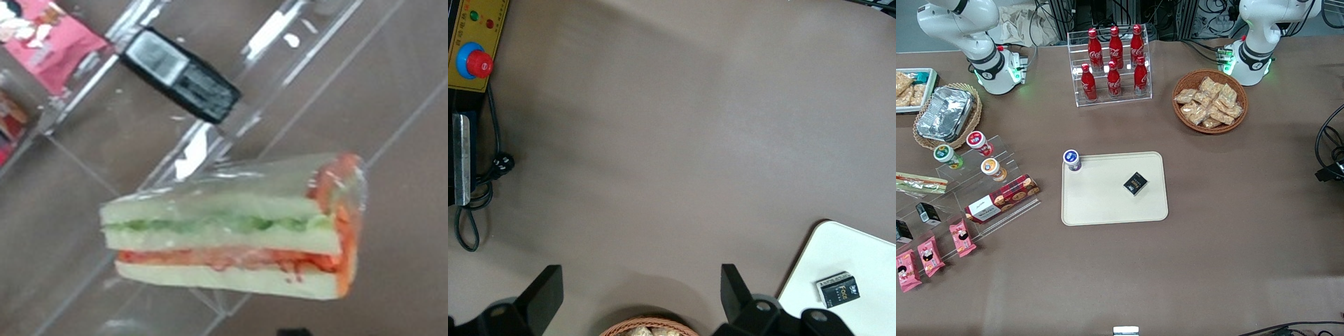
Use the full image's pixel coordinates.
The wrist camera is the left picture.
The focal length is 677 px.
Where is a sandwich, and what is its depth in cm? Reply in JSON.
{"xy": [240, 231], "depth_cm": 32.2}
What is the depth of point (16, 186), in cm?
55.0
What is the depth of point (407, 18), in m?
0.531
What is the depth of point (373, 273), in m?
0.566
